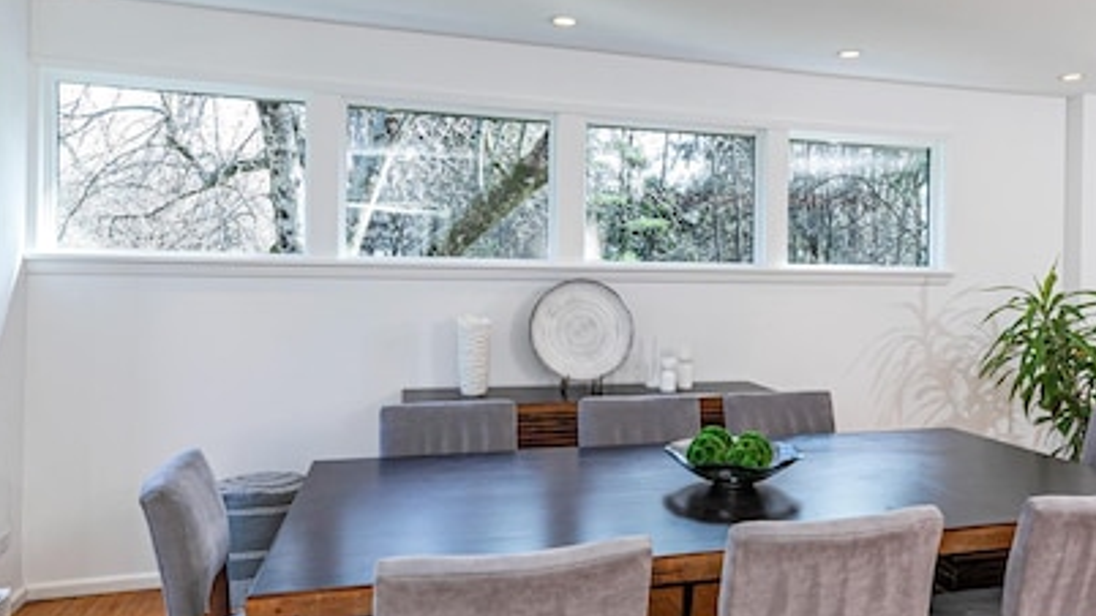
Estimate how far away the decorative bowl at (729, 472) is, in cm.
237.1
